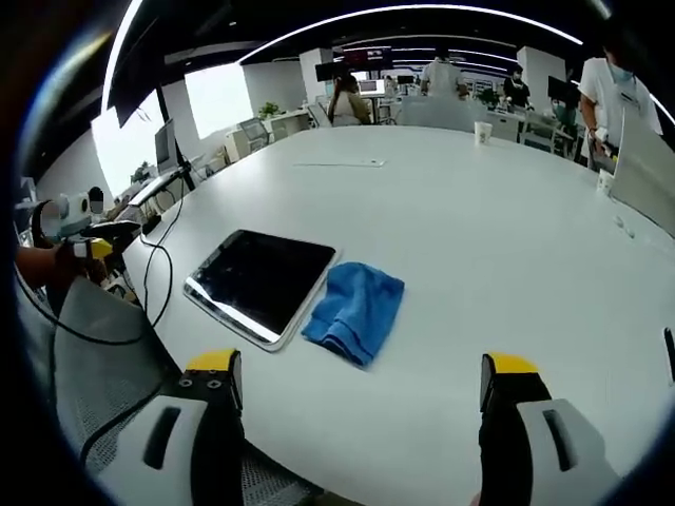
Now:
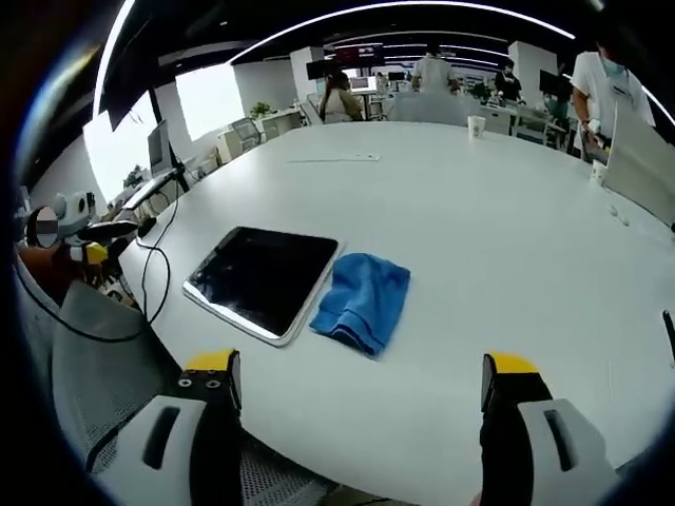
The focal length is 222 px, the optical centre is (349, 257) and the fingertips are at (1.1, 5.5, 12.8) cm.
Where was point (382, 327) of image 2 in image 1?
[372, 337]
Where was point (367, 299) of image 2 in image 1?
[359, 308]
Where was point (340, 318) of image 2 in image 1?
[330, 328]
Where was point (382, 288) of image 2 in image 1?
[374, 297]
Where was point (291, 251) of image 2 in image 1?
[292, 255]
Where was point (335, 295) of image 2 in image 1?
[329, 303]
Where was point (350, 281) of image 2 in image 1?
[344, 290]
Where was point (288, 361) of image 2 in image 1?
[281, 365]
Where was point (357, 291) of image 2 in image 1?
[349, 299]
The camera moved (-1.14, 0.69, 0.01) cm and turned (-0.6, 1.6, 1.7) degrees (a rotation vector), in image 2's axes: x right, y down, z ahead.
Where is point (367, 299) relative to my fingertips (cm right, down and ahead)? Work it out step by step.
Same point in image 1: (359, 308)
Lens distortion: small
Without the rotation = (359, 308) rotated by (0.6, -1.6, -1.7) degrees = (354, 305)
Disparity in x = 354 − 367 = -13 px
Pixels from centre = 354 − 349 = 5 px
Depth = (focal length × move right − pixels from centre × move ahead) ÷ disparity = (222 × (-1.14) − 5 × 0.01) ÷ (-13) = (-253.08 − 0.05) ÷ (-13) = -253.13 ÷ (-13) = 19.5 cm
Right of the camera ≈ 1.7 cm
Down from the camera ≈ 3.8 cm
From the fingertips = (right, down, depth) − fingertips = (1.7, 3.8, 19.5) − (1.1, 5.5, 12.8) = (0.6, -1.7, 6.7) cm
Is that point where the fingertips would close? no
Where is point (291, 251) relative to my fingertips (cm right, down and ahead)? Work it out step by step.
Same point in image 1: (292, 255)
Lens distortion: small
Without the rotation = (292, 255) rotated by (0.6, -1.6, -1.7) degrees = (285, 254)
Disparity in x = 285 − 291 = -6 px, too small to triangulate
Estimated depth ≈ 29.9 cm
Right of the camera = (x − centre x) × depth ÷ focal length = (291 − 349) × 29.9 ÷ 222 = -7.8 cm
Down from the camera = (y − centre y) × depth ÷ focal length = (251 − 257) × 29.9 ÷ 222 = -0.8 cm
From the fingertips = (right, down, depth) − fingertips = (-7.8, -0.8, 29.9) − (1.1, 5.5, 12.8) = (-8.9, -6.3, 17.1) cm
Is that point where the fingertips would close? no
